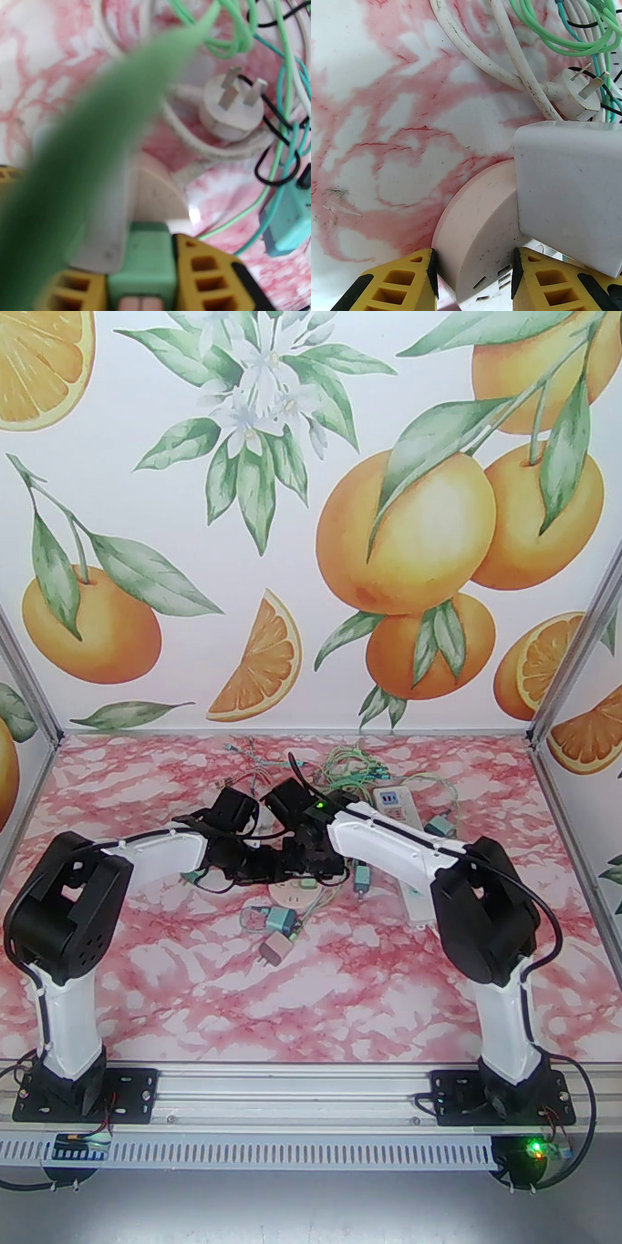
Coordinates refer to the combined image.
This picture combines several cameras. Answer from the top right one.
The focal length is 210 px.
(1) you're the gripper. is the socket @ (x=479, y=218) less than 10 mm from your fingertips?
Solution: no
